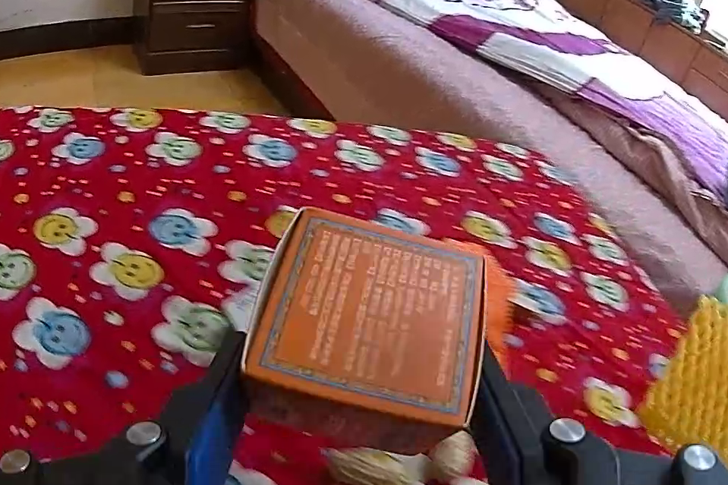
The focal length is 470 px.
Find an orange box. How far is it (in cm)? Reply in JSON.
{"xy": [367, 312], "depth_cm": 9.5}
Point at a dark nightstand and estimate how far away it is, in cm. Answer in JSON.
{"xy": [195, 10], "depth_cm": 148.0}
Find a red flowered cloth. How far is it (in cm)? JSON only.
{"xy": [62, 327], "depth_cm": 19.0}
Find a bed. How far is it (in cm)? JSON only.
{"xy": [443, 85], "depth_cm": 95.9}
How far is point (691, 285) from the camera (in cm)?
59.1
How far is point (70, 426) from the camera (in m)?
0.16
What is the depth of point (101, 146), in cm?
30.1
